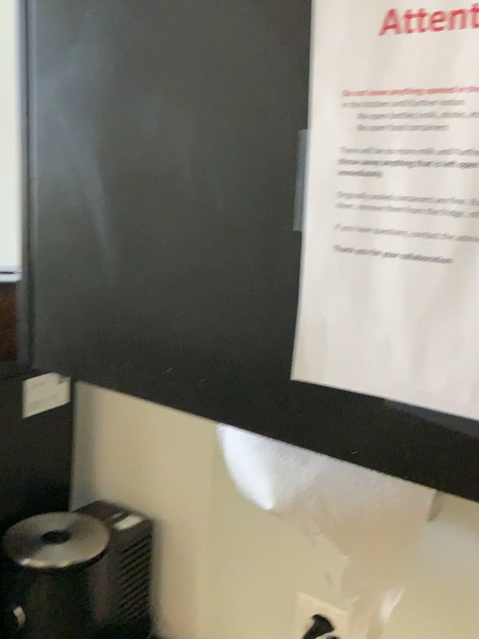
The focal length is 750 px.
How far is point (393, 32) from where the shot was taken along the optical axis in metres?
0.49

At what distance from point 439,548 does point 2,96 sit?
3.19 feet

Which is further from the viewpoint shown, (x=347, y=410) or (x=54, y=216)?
(x=54, y=216)

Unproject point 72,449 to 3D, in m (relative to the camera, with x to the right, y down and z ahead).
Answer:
(-0.27, 0.21, 1.23)

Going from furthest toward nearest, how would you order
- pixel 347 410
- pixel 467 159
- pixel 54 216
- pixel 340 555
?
pixel 340 555, pixel 54 216, pixel 347 410, pixel 467 159

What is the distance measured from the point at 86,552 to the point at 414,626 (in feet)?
1.41

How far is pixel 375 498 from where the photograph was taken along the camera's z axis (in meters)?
0.78

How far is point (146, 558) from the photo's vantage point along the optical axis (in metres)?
1.15

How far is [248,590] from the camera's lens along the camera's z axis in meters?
1.12

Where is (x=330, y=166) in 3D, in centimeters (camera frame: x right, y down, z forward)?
(6, -11, 54)

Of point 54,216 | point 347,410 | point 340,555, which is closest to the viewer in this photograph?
point 347,410

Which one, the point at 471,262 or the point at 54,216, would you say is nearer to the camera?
the point at 471,262

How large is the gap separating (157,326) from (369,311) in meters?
0.21

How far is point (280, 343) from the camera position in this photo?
0.59 metres

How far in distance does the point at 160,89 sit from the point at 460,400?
34 cm

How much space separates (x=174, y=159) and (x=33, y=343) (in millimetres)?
245

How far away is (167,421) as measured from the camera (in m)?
1.13

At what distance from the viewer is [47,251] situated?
2.35 ft

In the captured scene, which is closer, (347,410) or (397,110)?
(397,110)

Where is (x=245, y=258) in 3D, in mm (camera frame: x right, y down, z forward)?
(5, -48, 597)

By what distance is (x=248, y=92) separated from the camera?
1.85 feet

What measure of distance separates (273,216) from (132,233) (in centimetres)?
16

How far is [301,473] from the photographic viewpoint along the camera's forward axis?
0.81m
